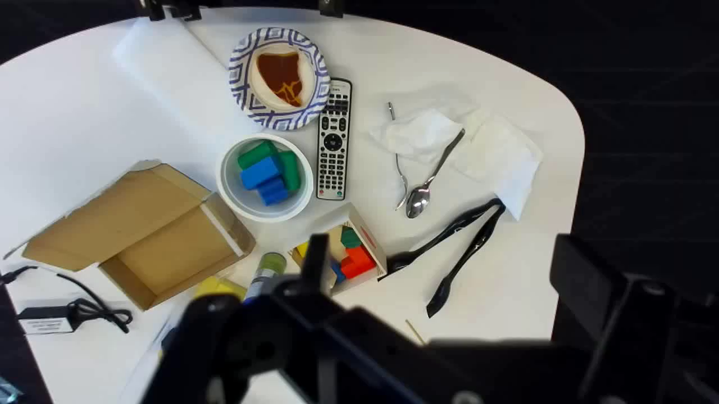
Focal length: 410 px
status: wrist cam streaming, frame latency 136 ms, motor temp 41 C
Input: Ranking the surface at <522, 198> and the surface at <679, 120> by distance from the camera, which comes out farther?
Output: the surface at <679, 120>
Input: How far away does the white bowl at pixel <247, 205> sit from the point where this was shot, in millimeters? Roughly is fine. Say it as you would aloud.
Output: seven hundred twelve millimetres
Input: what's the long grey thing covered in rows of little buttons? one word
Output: Remote
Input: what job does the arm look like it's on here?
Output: Probably sorting or tidying tabletop items
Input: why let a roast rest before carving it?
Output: Resting lets the juices settle back into the meat so it stays moist when cut.
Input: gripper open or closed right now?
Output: Looks open
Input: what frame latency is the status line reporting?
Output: The frame latency is 136 ms.
